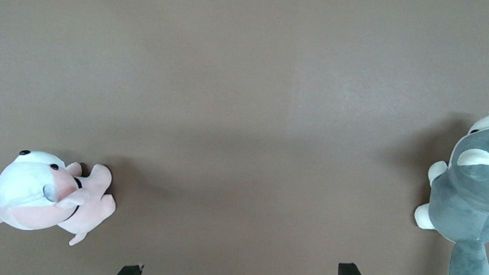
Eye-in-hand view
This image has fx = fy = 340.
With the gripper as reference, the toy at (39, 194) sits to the left.
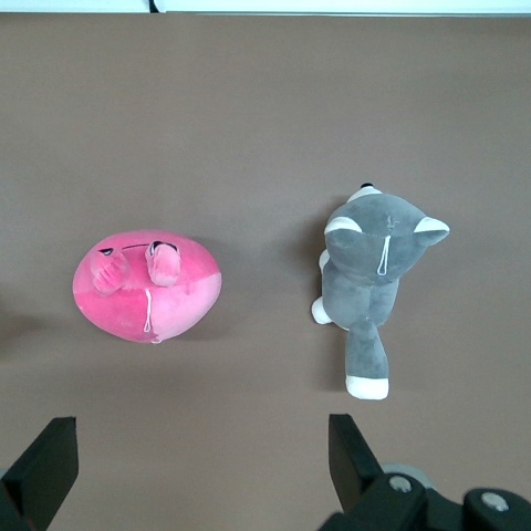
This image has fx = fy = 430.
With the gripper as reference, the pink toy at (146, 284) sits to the left.
